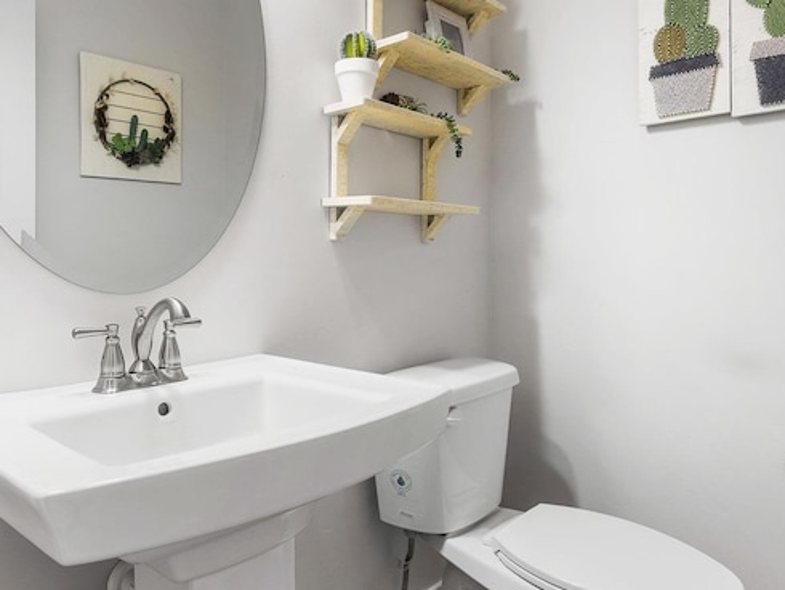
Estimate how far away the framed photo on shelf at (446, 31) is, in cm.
178.0
